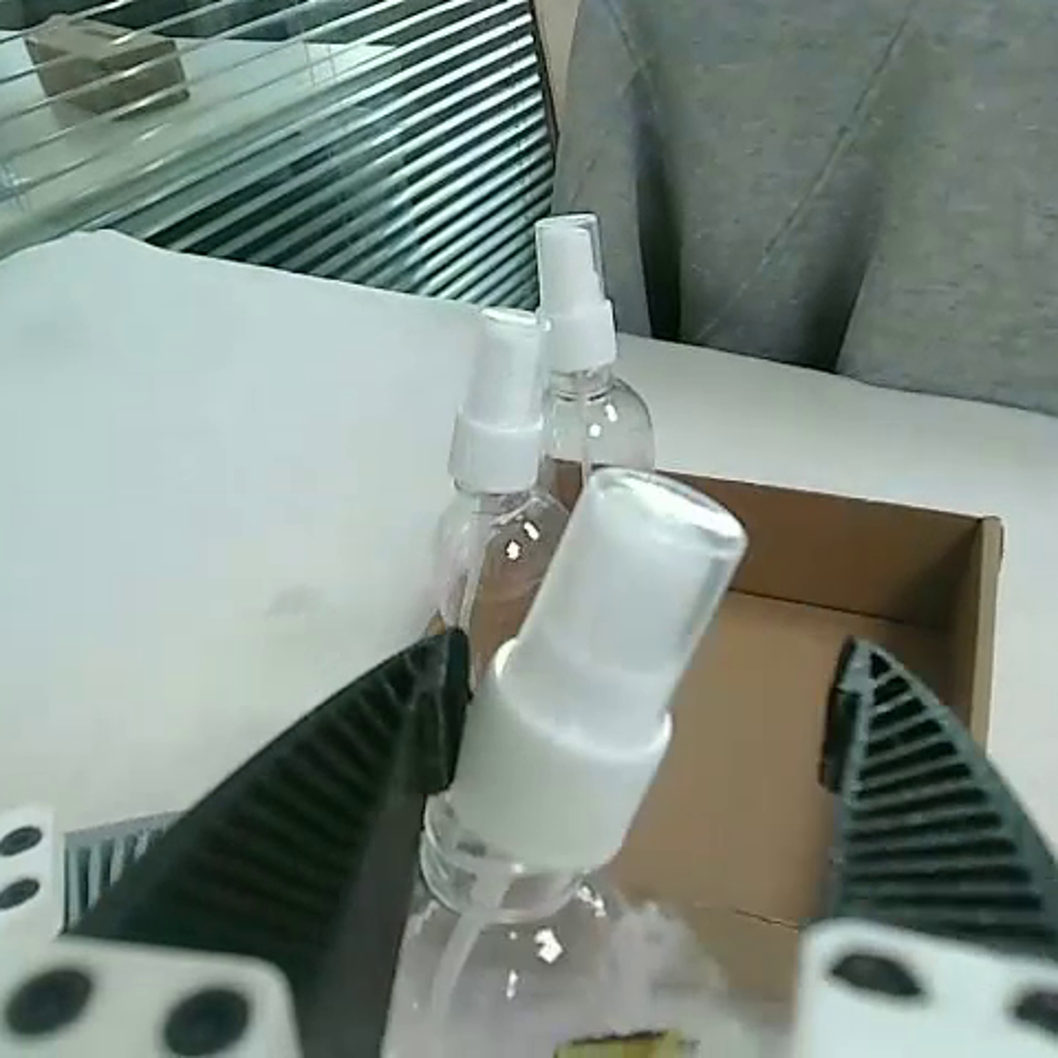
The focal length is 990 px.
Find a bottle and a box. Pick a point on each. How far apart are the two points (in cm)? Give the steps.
Bottle: pixel (596, 417), depth ~ 29.5 cm
Box: pixel (728, 843), depth ~ 27.8 cm
Difference across the image ~ 12.6 cm
Depth difference = 29.5 - 27.8 = 1.7 cm
Distance = sqrt(difference across the image**2 + depth difference**2) = sqrt(12.6**2 + 1.7**2) = 12.7 cm
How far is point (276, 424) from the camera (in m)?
0.49
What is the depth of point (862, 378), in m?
0.45
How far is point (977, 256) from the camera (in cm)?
39.0
